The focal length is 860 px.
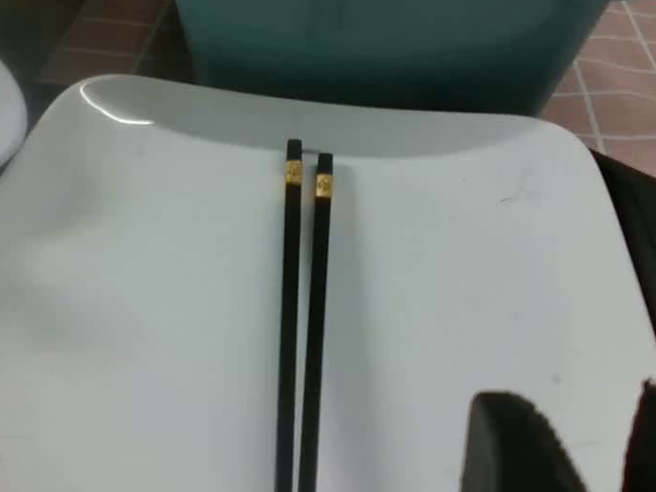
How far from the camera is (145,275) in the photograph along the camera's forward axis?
12.82 inches

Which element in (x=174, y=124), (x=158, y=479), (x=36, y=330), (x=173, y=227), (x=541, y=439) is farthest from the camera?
(x=174, y=124)

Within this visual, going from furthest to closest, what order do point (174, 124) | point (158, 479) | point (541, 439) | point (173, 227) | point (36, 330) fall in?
1. point (174, 124)
2. point (173, 227)
3. point (36, 330)
4. point (158, 479)
5. point (541, 439)

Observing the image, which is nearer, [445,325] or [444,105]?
[445,325]

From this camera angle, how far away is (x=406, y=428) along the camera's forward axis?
0.928ft

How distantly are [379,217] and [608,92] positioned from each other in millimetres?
181

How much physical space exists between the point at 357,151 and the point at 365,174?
0.68 inches

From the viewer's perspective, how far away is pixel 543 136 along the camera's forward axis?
403 mm

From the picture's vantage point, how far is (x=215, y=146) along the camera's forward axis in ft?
1.286

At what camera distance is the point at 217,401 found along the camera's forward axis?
0.284 m

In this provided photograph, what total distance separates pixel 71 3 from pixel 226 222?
19.0 cm

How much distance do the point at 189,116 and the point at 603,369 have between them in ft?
0.699

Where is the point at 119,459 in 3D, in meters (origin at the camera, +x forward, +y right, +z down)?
(0.263, -0.064, 0.066)

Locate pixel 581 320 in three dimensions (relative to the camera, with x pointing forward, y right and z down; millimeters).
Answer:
(325, 93, 27)

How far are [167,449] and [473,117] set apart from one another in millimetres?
224

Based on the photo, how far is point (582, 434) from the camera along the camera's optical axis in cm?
28.5

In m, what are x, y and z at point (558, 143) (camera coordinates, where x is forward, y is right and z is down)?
(0.399, 0.105, -0.047)

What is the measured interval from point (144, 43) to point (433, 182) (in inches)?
7.57

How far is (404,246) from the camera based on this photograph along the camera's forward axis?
0.352 m

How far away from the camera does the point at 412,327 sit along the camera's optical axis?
1.042 feet

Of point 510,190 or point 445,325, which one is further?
point 510,190

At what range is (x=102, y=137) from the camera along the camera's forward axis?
384 mm
